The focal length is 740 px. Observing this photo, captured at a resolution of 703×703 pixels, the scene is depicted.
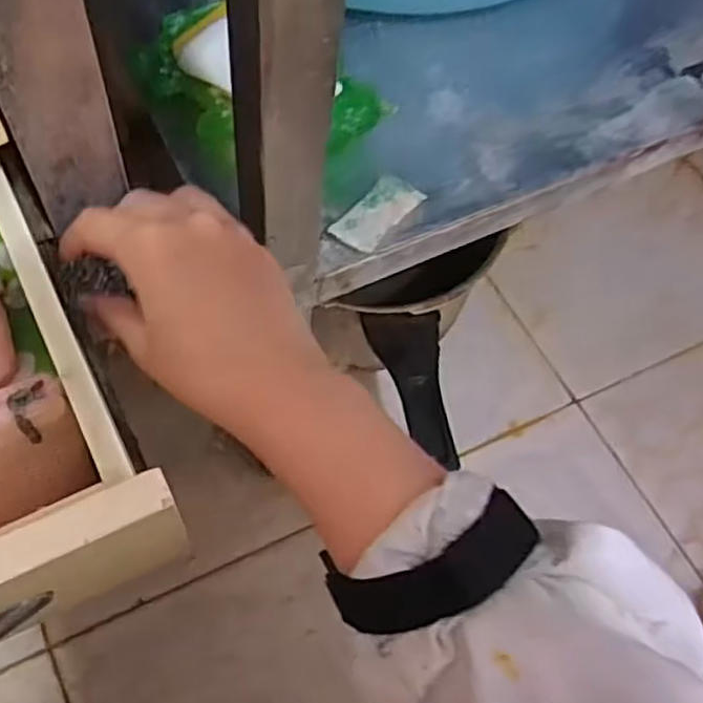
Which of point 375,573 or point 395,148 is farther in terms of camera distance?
point 395,148

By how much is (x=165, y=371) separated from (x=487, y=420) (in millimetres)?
561

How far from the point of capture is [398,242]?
429mm

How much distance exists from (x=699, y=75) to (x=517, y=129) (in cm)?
11.4

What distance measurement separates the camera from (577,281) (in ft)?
2.832

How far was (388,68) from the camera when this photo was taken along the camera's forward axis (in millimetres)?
486

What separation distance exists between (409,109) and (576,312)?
44.7cm

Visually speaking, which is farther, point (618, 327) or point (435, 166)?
point (618, 327)

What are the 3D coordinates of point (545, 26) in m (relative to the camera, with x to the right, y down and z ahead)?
(0.116, -0.204, 0.507)

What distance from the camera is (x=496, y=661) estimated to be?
0.254 meters

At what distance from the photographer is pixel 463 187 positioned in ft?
1.482

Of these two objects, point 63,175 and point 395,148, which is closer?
point 63,175

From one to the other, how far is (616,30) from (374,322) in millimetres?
280

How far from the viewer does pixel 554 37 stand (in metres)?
0.504

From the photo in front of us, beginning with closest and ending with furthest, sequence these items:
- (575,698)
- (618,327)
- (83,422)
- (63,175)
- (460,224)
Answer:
(575,698), (83,422), (63,175), (460,224), (618,327)

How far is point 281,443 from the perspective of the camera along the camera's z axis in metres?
0.279

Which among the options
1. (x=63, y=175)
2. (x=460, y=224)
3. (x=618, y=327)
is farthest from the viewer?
(x=618, y=327)

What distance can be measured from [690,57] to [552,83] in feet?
0.274

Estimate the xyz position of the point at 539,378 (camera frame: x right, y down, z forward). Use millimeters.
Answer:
(191, 30, 840)

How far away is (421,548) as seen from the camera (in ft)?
0.856

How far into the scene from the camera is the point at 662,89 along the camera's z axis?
1.603 ft

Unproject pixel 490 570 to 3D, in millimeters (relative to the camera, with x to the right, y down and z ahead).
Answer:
(46, 76, 270)

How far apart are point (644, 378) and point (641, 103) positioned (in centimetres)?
41.7
